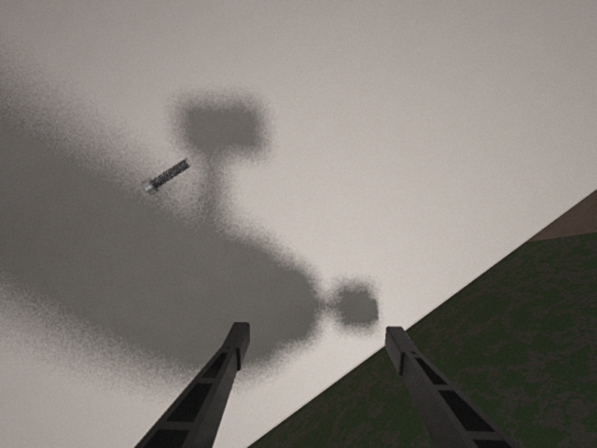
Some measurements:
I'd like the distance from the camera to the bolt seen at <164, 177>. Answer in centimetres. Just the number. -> 20.4
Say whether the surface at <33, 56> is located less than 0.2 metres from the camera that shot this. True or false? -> False
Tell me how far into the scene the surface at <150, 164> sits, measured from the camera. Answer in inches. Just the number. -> 8.5
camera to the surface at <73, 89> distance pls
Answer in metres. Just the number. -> 0.231
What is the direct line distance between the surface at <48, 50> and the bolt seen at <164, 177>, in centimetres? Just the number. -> 17.8
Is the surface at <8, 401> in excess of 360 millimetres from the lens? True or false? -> False
